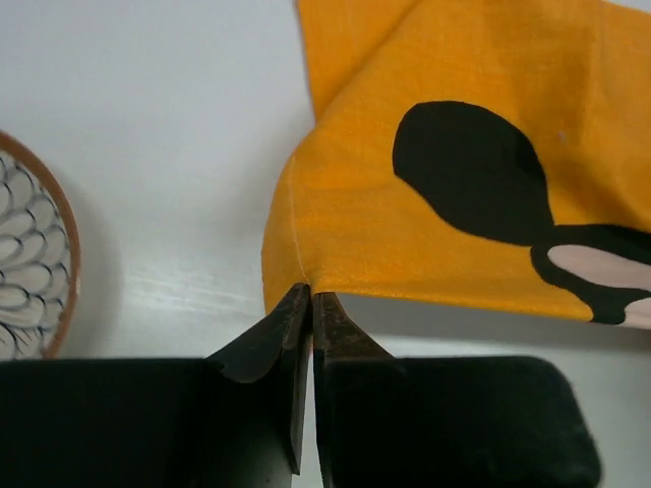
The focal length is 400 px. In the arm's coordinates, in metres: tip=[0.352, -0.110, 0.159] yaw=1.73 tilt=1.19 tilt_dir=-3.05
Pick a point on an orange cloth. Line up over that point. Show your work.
Orange cloth: pixel (516, 102)
Going straight down, the gripper lands at: (287, 329)
Error right in the image ≈ 0.186 m
Error up in the image ≈ 0.186 m
Image right, in the arm's axes = (cos(yaw), sin(yaw)) = (cos(1.73), sin(1.73)) = (-0.159, 0.987)
Image up, in the arm's axes = (-sin(yaw), cos(yaw)) = (-0.987, -0.159)
Move = error right × image right + error up × image up = 0.186 × (-0.159, 0.987) + 0.186 × (-0.987, -0.159) = (-0.213, 0.154) m
Goal = tip + move = (0.352, -0.110) + (-0.213, 0.154) = (0.139, 0.044) m
Distance to move = √((-0.213)² + 0.154²) = 0.263 m
Lined up already (within 0.02 m)? 0.263 ≥ 0.02, so no
